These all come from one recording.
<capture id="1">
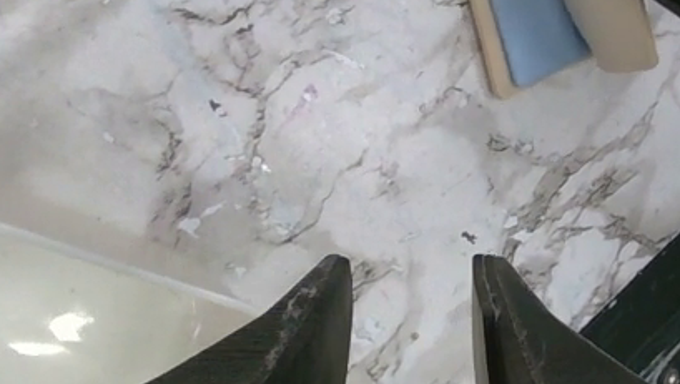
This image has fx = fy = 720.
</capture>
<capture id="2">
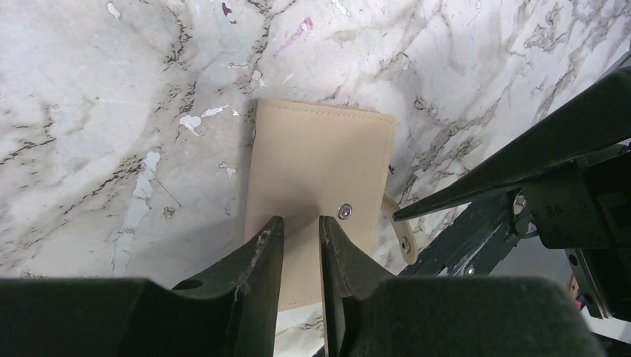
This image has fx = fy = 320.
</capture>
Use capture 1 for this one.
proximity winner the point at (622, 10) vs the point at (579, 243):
the point at (622, 10)
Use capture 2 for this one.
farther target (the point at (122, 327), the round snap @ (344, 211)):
the round snap @ (344, 211)
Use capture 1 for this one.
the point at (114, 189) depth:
0.272 meters
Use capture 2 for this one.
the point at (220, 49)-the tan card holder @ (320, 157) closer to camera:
the point at (220, 49)
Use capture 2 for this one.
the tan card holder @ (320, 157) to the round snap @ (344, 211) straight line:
0.034 meters
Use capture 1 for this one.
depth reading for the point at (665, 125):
0.393 meters
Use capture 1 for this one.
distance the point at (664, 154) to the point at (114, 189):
0.295 meters
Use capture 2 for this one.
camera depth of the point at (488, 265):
0.362 meters
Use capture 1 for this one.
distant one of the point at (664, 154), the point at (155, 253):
the point at (664, 154)
